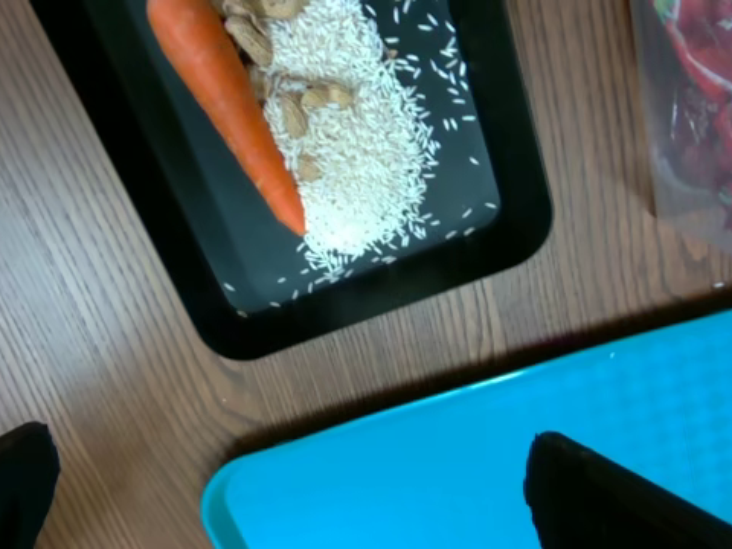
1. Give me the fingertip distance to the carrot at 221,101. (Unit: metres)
roughly 0.186 m
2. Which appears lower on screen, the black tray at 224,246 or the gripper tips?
The gripper tips are lower in the picture.
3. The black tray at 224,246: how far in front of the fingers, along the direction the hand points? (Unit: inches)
Approximately 7.5 in.
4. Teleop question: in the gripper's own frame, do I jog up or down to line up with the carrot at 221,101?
To aim directly at the carrot at 221,101, the end effector must shift, in its own frame, up.
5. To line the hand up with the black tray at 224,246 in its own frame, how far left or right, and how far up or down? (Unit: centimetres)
The gripper should go 3.9 cm left and 3.7 cm down.
